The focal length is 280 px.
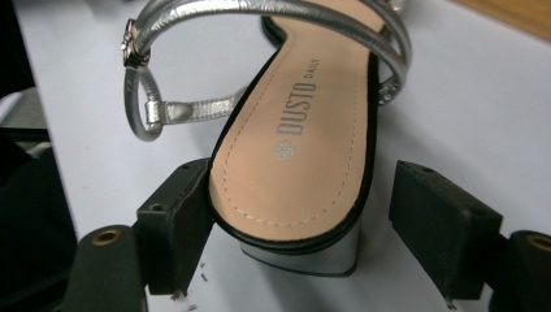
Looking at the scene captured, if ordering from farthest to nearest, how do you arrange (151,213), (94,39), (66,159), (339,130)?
(94,39) > (66,159) > (339,130) > (151,213)

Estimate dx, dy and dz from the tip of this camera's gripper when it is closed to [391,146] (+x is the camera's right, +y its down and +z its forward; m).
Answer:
(0.049, -0.011, 0.028)

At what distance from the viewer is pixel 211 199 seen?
0.272 ft

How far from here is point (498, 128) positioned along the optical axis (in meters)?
0.134

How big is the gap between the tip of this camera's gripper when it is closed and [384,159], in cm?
5.2

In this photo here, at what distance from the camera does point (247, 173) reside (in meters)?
0.087

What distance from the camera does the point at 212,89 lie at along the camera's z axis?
18.3cm

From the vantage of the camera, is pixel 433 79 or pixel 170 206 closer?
pixel 170 206

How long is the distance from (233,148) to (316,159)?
0.028 m

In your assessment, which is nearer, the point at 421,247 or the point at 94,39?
the point at 421,247

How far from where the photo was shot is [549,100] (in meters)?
0.136

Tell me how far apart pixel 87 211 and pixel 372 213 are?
0.497 feet

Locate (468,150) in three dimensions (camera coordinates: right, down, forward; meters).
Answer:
(0.091, -0.003, 0.131)

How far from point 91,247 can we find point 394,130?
135 millimetres

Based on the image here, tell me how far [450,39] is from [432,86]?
0.124 feet

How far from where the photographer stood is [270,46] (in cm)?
19.1

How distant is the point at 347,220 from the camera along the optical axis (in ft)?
0.237

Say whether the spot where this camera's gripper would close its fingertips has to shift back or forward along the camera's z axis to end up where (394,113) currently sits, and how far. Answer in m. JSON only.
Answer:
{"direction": "forward", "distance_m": 0.036}

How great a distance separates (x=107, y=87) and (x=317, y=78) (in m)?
0.173

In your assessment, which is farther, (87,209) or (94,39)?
(94,39)

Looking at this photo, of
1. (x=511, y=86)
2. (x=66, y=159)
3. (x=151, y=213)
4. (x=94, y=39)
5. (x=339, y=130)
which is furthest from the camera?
(x=94, y=39)

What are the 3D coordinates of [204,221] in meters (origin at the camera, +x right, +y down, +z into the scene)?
(-0.021, 0.020, 0.085)

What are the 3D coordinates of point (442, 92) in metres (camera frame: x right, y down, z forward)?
(0.089, -0.033, 0.149)

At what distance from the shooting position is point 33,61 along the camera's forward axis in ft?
0.808

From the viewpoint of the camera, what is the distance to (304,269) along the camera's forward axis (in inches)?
4.63

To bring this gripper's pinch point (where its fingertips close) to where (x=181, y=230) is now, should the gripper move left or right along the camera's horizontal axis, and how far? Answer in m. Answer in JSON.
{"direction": "left", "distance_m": 0.032}

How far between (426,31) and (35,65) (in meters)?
0.307
